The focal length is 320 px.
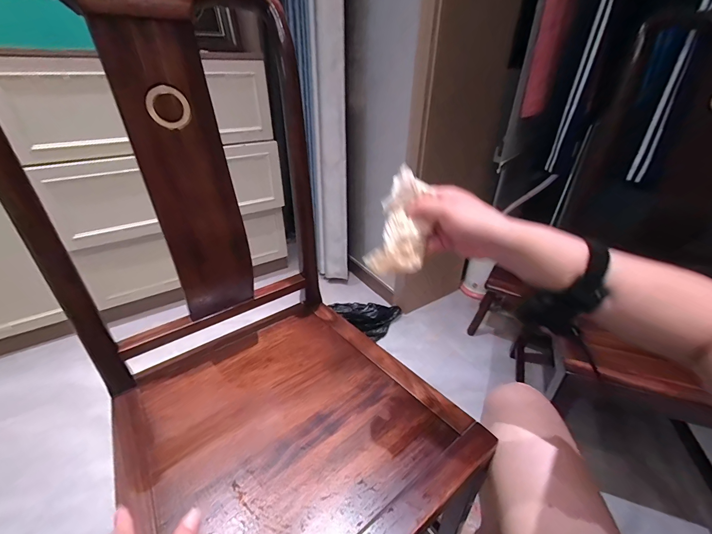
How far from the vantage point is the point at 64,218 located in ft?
3.63

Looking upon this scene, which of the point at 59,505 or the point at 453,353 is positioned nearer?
the point at 59,505

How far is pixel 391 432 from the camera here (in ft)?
1.63

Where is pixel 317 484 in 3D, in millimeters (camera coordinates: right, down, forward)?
(-51, 292, 435)

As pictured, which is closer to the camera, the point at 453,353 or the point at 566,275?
the point at 566,275

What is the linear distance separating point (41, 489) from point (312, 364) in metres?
0.87

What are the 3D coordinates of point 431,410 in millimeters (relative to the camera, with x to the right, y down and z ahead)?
(123, 235, 529)

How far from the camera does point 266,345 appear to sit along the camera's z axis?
0.65 m

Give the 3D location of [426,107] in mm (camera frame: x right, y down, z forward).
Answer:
(228, -515, 1043)

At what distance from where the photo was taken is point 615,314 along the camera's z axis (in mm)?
333

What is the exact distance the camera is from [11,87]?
0.94 m

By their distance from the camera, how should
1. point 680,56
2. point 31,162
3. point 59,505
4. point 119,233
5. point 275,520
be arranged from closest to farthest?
point 275,520, point 59,505, point 680,56, point 31,162, point 119,233

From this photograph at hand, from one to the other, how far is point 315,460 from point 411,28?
1.23 meters

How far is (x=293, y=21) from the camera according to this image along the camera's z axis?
1248 millimetres

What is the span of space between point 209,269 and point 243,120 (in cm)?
104.4

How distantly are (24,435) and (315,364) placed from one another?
101.7 cm

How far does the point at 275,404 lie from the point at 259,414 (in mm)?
28

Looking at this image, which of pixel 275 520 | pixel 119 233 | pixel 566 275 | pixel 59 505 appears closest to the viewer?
pixel 566 275

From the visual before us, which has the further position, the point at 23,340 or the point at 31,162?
the point at 23,340

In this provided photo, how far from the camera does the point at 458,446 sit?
47.9cm

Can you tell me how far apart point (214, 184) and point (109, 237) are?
3.214ft

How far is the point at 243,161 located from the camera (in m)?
1.40

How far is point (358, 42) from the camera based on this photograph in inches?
48.32
